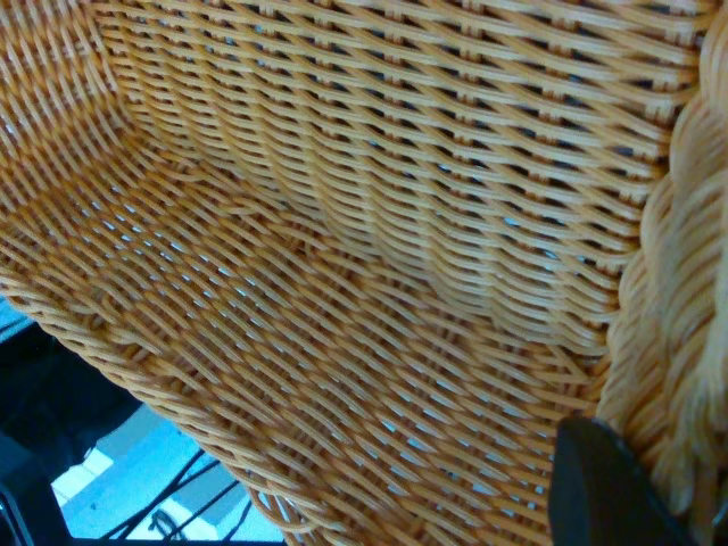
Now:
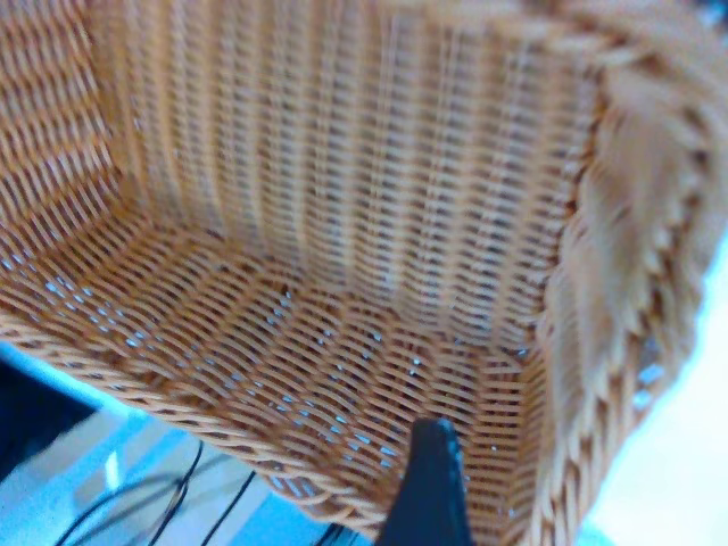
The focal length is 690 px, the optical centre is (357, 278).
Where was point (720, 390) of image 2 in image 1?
out of view
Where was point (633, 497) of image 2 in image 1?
out of view
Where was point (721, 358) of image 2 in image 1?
out of view
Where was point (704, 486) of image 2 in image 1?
out of view
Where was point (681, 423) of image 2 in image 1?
out of view
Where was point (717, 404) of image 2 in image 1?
out of view
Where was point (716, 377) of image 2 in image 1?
out of view
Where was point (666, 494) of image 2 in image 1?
out of view
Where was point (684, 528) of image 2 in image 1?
out of view
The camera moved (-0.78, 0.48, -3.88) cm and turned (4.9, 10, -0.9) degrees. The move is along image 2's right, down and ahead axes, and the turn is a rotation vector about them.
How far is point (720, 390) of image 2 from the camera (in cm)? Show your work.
Same point in image 1: out of view, so can't triangulate
Estimated depth ≈ 33.1 cm
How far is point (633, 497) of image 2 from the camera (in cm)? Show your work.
Same point in image 1: out of view, so can't triangulate
Estimated depth ≈ 38.2 cm
